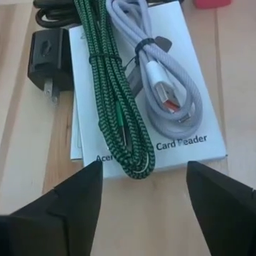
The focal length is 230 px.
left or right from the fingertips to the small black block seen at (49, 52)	Left.
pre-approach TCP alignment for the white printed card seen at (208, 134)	Right: 4 centimeters and up: 1 centimeter.
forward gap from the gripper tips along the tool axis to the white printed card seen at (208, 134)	3 centimeters.
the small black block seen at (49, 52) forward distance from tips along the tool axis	9 centimeters.
